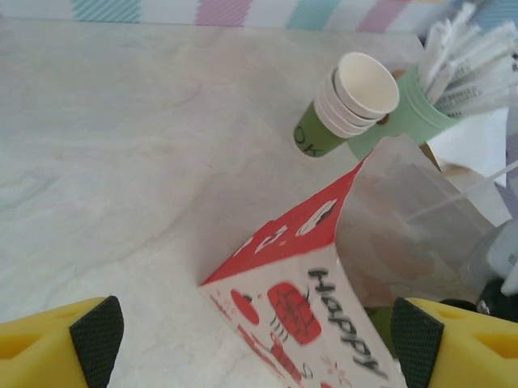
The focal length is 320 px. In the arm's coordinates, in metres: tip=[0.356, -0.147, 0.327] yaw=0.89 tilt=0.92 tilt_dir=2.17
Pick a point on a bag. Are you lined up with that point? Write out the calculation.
Bag: at (391, 221)
Going straight down, the gripper lands at: (159, 329)
Error right in the image ≈ 0.151 m
Error up in the image ≈ 0.074 m
Image right, in the arm's axes = (cos(yaw), sin(yaw)) = (cos(0.89), sin(0.89)) = (0.629, 0.777)
Image up, in the arm's axes = (-sin(yaw), cos(yaw)) = (-0.777, 0.629)
Move = error right * image right + error up * image up = 0.151 * (0.629, 0.777) + 0.074 * (-0.777, 0.629) = (0.037, 0.164) m
Goal = tip + move = (0.356, -0.147) + (0.037, 0.164) = (0.393, 0.017) m
Length of the move = sqrt(0.037^2 + 0.164^2) = 0.168 m
Lined up (within 0.02 m)? 0.168 >= 0.02, so no
